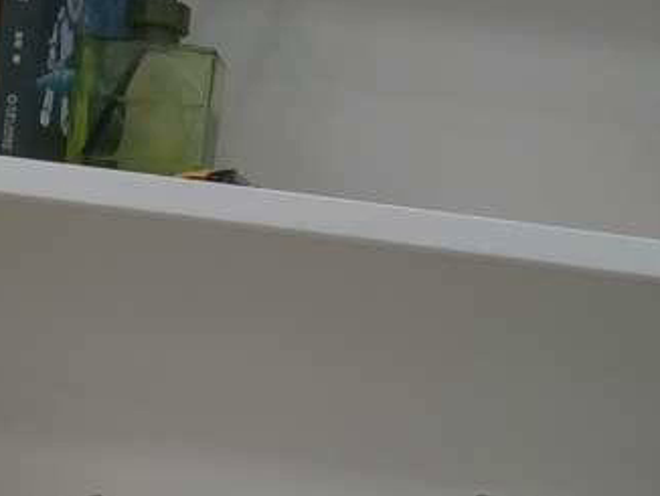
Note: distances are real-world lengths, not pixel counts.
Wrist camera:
* **Distance (the spot at column 61, row 177, the spot at column 578, row 1):** 442 mm
* **the spot at column 373, row 239 camera depth:** 407 mm
* **the spot at column 29, row 17 to the spot at column 41, row 337 dist:** 280 mm
* **distance camera to the spot at column 578, row 1:** 656 mm
* **est. distance the spot at column 373, row 239 to the spot at column 57, row 407:** 355 mm
* **camera-to-spot at column 57, row 407 distance:** 627 mm
